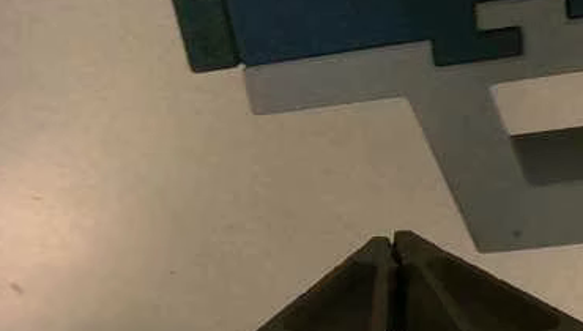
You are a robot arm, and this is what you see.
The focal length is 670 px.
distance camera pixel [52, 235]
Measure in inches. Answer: Roughly 10.4in.
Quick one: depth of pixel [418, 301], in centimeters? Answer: Roughly 11.5cm.
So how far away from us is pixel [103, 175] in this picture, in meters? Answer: Roughly 0.250m.
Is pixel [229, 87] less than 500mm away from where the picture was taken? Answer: Yep.
